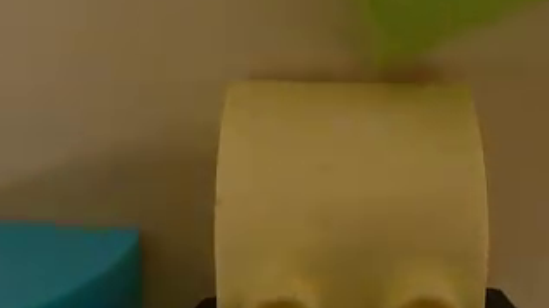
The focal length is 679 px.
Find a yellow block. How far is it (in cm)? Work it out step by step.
Position in the image: (350, 187)
Opposite edges: (215, 284), (485, 284)
Span in pixels = 485 - 215 = 270 px
Actual span ≈ 3.1 cm
Distance from the camera = focal length × actual span / span in pixels = 679 × 3.1 / 270 = 7.8 cm
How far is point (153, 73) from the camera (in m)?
0.096
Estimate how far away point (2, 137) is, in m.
0.096
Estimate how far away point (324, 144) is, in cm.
8.1
